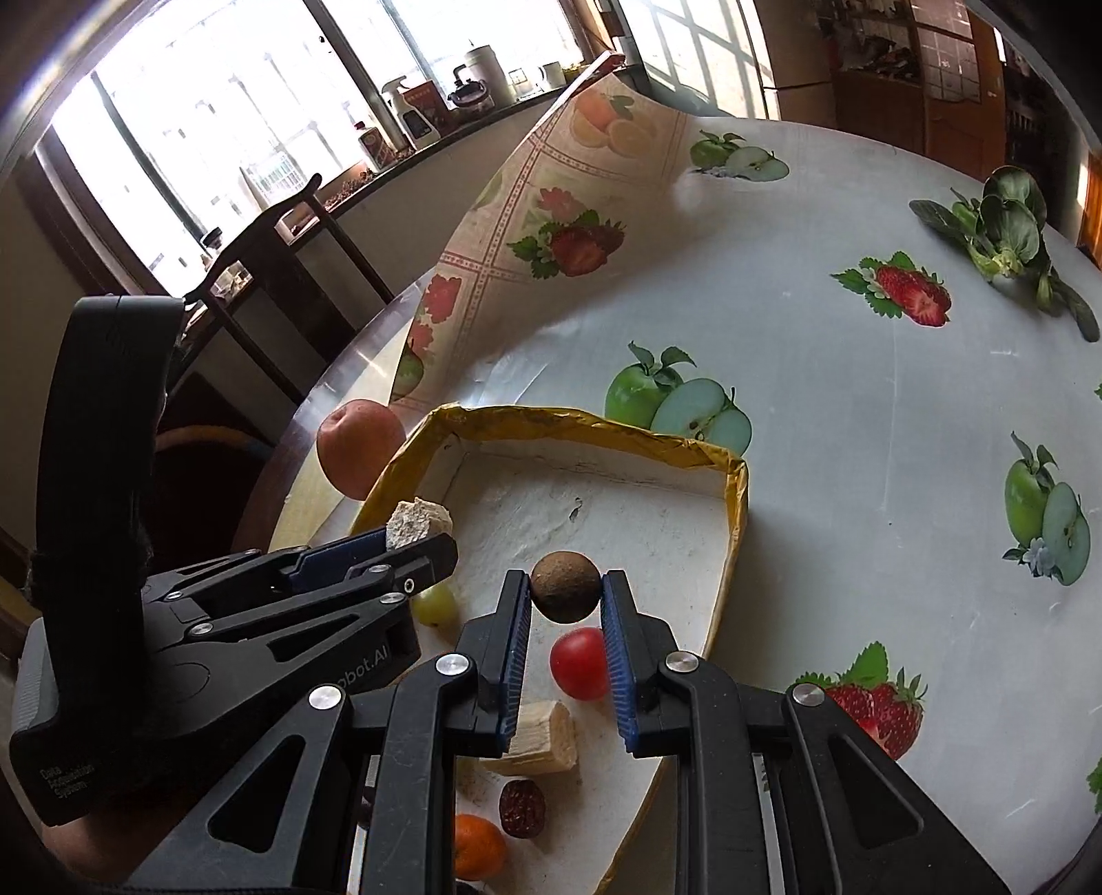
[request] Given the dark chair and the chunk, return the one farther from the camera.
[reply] the dark chair
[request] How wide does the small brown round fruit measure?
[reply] around 2.0 cm
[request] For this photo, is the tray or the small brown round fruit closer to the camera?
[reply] the small brown round fruit
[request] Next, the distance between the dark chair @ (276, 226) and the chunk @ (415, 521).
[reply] around 106.7 cm
